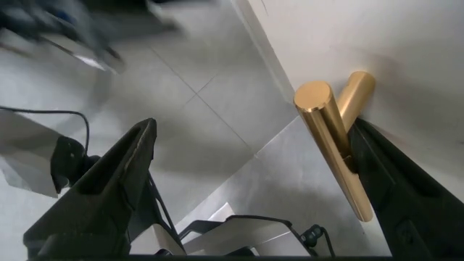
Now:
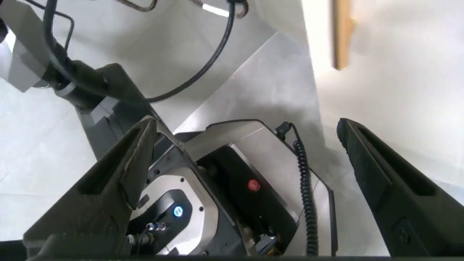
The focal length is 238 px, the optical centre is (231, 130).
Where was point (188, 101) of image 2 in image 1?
[210, 177]
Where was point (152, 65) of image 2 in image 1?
[171, 148]
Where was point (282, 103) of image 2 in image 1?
[309, 193]
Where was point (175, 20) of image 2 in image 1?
[193, 109]
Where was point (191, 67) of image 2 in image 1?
[211, 148]
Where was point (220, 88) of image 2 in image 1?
[244, 166]
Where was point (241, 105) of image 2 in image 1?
[264, 188]
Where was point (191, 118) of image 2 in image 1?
[213, 194]
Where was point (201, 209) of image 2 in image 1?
out of view
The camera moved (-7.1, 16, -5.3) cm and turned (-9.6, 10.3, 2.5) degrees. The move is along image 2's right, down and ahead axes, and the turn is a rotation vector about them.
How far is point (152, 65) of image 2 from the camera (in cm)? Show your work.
Same point in image 1: (171, 148)
Lens distortion: small
Corrected for the turn = (171, 148) rotated by (9.6, -10.3, -2.5) degrees = (123, 112)
Shift in y = 112 - 65 = 47 px
Pixels from centre = 112 - 130 = -18 px
Depth = (focal length * move down - pixels from centre * move ahead) / shift = (238 * 16 - (-18) * (-5.3)) / 47 = (3808 - 95.4) / 47 = 3712.6 / 47 = 79.0 cm
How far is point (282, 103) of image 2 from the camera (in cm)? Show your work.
Same point in image 1: (309, 193)
Lens distortion: small
Corrected for the turn = (309, 193) rotated by (9.6, -10.3, -2.5) degrees = (264, 148)
Shift in y = 148 - 103 = 45 px
Pixels from centre = 148 - 130 = 18 px
Depth = (focal length * move down - pixels from centre * move ahead) / shift = (238 * 16 - 18 * (-5.3)) / 45 = (3808 - (-95.4)) / 45 = 3903.4 / 45 = 86.7 cm
